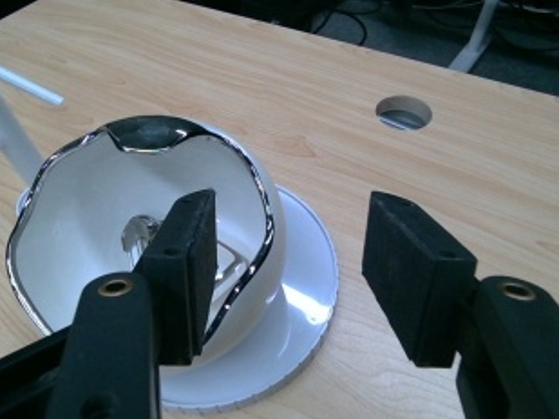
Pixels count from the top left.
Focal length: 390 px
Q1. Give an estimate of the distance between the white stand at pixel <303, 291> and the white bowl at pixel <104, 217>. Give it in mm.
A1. About 131 millimetres, straight-line.

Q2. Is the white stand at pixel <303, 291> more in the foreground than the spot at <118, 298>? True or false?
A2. false

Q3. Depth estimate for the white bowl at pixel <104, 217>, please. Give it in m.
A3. Roughly 0.238 metres.

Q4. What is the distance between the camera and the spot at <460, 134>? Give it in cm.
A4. 34.4 centimetres or so.

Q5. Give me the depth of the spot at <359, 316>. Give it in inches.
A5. I'd estimate 9.8 inches.

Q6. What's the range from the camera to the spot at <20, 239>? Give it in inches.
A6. Around 7.4 inches.

